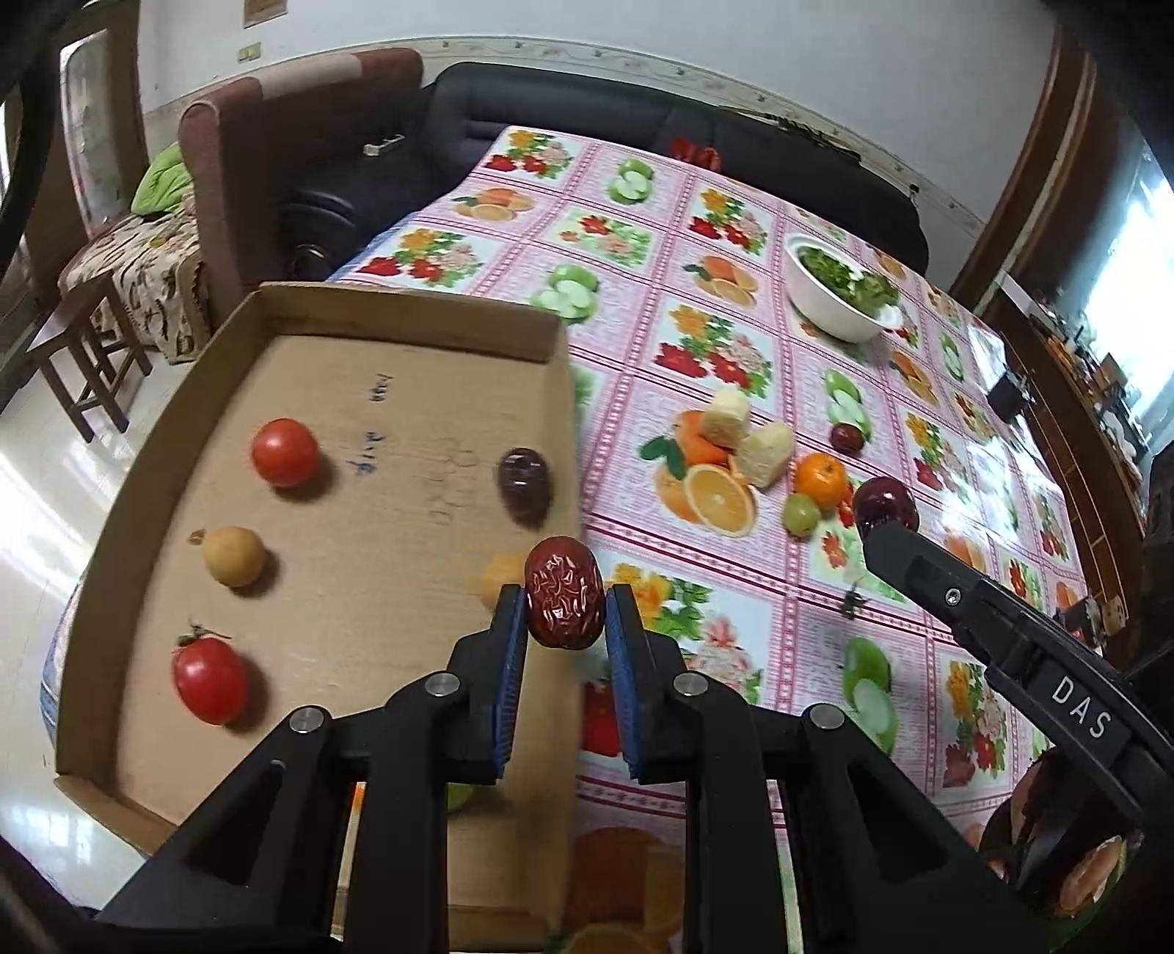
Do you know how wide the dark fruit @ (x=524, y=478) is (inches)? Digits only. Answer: 1
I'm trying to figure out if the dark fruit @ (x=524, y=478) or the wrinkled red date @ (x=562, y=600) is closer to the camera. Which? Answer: wrinkled red date
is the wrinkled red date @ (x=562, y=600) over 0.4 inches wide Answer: yes
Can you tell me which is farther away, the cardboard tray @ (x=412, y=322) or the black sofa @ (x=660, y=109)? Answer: black sofa
